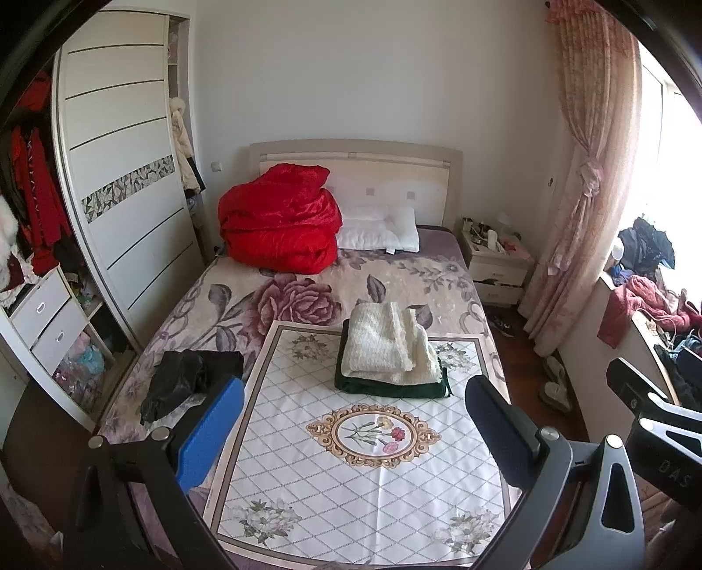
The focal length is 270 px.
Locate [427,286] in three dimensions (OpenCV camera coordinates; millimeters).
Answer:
(351, -56, 1224)

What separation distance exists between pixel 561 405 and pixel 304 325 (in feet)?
4.654

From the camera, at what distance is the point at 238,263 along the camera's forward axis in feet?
4.578

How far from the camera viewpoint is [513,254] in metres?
1.509

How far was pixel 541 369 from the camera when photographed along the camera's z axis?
132.4 cm

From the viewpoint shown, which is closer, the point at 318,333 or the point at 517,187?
the point at 318,333

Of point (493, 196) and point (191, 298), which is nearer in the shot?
point (191, 298)

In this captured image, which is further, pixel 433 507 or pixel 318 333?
pixel 318 333

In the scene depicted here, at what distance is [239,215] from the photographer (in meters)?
1.197

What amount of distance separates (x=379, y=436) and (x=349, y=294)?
646 mm

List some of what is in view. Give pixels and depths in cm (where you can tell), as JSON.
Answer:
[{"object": "red quilt", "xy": [281, 224], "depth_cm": 120.0}, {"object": "crumpled black garment", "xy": [189, 382], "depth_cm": 72.3}, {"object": "wardrobe", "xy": [119, 197]}, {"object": "white patterned mat", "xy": [351, 482], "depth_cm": 57.1}, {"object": "folded dark green garment", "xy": [391, 386], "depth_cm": 76.8}, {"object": "folded cream knit garment", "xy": [386, 347], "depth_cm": 79.8}]

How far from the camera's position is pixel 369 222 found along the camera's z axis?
61.84 inches

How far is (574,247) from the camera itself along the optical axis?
101.5 centimetres

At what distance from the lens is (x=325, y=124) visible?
1432 millimetres

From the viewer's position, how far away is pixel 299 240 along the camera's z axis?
3.973ft

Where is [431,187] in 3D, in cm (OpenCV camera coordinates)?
(50.8, -71.0, 156.5)

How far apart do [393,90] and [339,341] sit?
58.56 inches

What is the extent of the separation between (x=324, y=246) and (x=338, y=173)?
599 millimetres
